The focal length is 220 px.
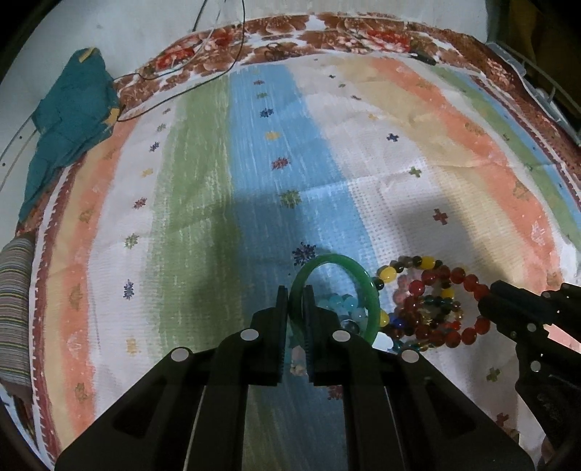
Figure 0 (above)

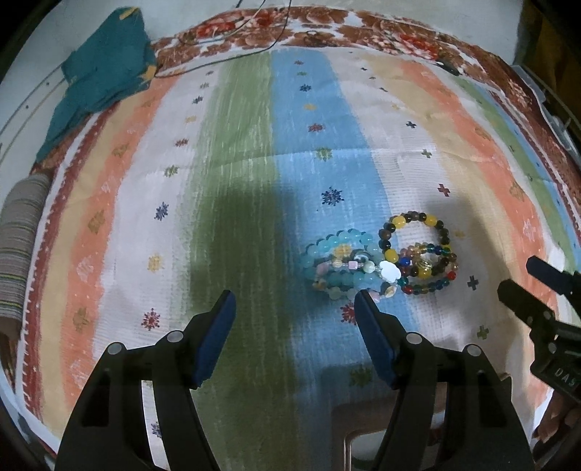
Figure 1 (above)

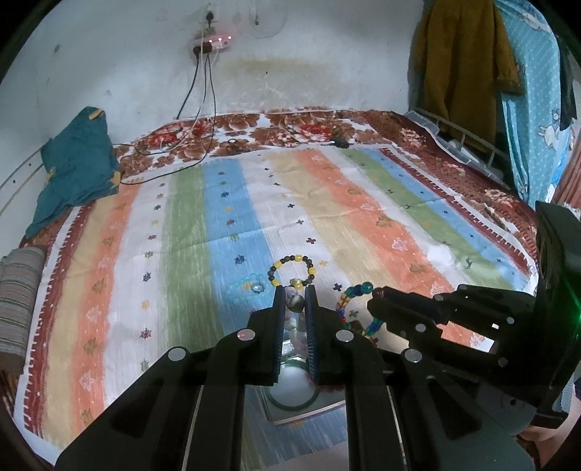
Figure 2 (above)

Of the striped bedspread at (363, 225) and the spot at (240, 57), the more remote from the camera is the spot at (240, 57).
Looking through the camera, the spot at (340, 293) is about 14.3 inches away.
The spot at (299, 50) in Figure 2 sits 30.4 inches from the camera.
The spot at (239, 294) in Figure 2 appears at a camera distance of 13.9 inches.
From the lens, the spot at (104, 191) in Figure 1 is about 9.4 inches away.
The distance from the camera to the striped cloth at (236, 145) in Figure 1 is 10.2 inches.
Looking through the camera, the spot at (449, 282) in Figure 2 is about 14.8 inches away.
